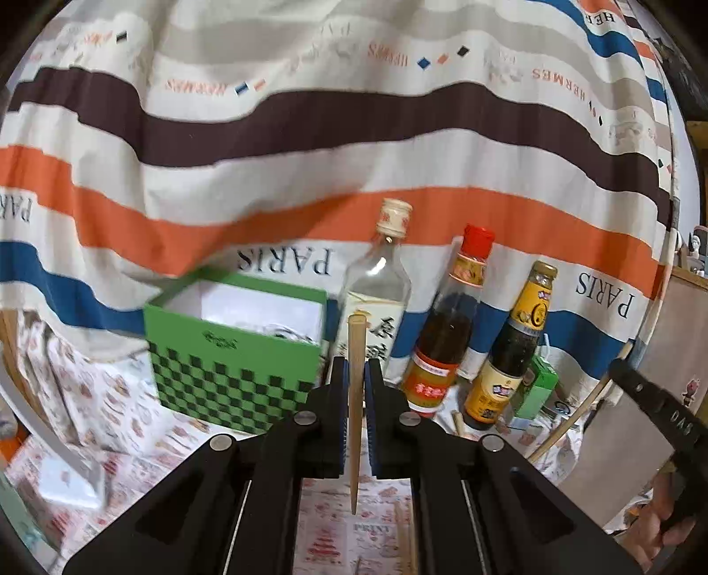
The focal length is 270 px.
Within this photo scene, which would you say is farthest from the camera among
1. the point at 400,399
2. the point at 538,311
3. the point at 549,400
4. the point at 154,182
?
the point at 549,400

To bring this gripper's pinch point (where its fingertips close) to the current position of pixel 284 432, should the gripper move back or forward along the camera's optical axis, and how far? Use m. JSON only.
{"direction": "back", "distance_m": 0.061}

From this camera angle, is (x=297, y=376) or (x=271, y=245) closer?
(x=297, y=376)

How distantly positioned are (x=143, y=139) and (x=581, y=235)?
58.7 centimetres

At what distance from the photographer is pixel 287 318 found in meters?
0.346

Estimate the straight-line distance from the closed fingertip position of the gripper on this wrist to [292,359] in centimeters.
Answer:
10.5

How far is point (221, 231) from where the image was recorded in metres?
0.255

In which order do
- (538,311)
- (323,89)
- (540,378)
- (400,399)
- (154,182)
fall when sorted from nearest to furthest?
(400,399) < (323,89) < (154,182) < (538,311) < (540,378)

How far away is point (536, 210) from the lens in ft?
0.830

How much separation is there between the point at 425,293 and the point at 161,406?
355 millimetres

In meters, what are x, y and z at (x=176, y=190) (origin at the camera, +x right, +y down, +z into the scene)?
(-0.185, -0.110, 0.227)

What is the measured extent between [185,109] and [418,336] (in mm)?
401

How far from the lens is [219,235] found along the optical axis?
0.256 metres

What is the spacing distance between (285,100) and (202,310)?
288 mm

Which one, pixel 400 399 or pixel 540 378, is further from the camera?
pixel 540 378

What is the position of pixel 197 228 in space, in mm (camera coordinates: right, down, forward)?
(-162, -70, 245)

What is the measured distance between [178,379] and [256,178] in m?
0.214

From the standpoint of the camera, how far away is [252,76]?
0.223m

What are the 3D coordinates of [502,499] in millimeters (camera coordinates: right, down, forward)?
(34, 46, 42)

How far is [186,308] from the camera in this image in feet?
0.963

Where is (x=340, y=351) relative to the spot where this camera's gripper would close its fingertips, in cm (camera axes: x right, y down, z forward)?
(-1.3, 2.5, 15.5)

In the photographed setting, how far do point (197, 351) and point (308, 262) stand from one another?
0.181m

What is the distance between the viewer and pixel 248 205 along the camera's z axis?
9.61 inches

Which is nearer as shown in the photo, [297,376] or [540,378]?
[297,376]

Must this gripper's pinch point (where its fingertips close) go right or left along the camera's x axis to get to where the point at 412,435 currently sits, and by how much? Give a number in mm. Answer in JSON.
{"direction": "right", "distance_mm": 18}

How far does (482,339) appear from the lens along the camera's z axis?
326 millimetres

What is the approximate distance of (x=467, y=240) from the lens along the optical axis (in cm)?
27.2
